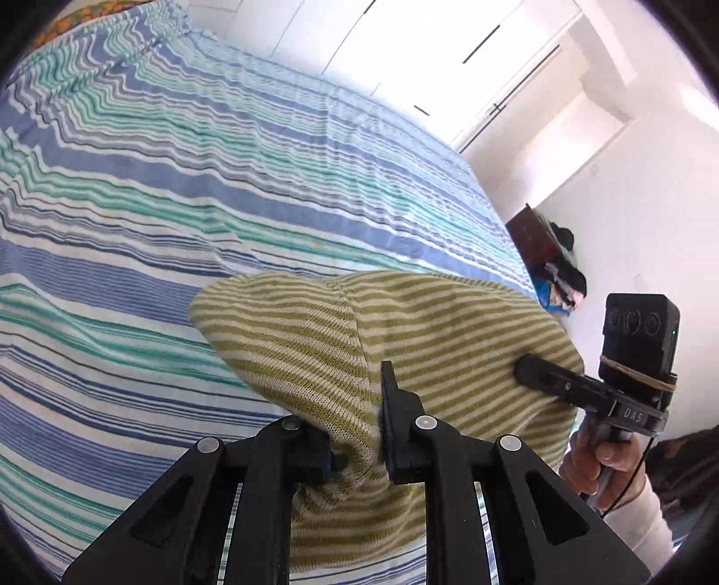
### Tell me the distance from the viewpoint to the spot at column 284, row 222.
15.7 inches.

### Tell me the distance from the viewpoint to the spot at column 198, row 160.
14.3 inches.

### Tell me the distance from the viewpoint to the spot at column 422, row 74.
57.1 inches.

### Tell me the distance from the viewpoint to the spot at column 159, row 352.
8.6 inches.

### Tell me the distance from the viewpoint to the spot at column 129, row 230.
9.8 inches.

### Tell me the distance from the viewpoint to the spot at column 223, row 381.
9.5 inches.

